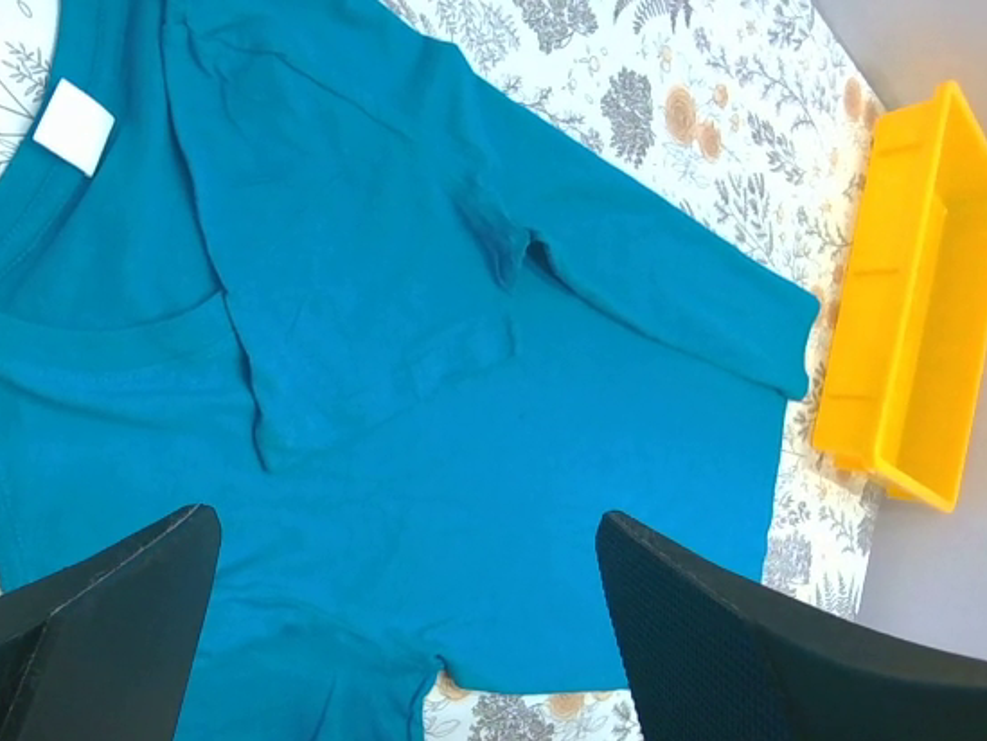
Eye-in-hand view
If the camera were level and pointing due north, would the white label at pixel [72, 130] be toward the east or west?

West

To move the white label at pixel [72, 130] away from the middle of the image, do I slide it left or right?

Left

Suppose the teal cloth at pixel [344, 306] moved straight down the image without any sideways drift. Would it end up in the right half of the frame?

No

